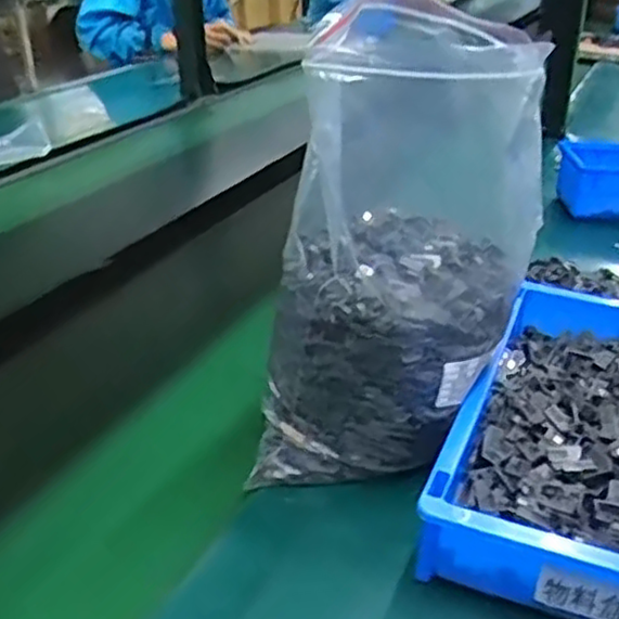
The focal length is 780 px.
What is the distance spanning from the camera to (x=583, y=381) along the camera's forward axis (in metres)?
0.568

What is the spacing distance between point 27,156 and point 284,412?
0.825 m

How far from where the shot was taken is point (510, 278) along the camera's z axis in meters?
0.504

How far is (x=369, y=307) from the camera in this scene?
17.94 inches

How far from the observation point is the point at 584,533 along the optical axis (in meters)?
0.439

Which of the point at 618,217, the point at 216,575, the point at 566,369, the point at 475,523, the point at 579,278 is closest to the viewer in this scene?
the point at 475,523

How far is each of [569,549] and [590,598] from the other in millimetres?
43

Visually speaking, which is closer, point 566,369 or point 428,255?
point 428,255

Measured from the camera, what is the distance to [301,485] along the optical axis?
53.3 cm

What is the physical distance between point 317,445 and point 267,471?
1.62 inches

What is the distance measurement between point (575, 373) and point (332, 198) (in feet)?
0.830

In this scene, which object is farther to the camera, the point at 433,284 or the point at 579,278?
the point at 579,278

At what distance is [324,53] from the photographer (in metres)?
0.390

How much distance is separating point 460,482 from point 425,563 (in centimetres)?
5.7

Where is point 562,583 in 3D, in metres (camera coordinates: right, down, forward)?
(0.137, 0.149, 0.414)

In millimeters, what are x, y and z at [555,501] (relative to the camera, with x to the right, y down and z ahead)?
(149, 116, 462)

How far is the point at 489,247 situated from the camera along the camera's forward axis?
563mm

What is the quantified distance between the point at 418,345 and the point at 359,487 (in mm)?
128

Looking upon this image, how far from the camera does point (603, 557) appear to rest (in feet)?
1.271

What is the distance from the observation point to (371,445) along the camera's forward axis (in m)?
0.512

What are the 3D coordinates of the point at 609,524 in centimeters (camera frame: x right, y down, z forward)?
(17.6, 12.6, 44.7)

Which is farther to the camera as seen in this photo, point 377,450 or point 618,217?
point 618,217

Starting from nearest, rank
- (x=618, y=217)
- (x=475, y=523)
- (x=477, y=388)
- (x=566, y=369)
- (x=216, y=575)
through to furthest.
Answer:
(x=475, y=523) < (x=216, y=575) < (x=477, y=388) < (x=566, y=369) < (x=618, y=217)
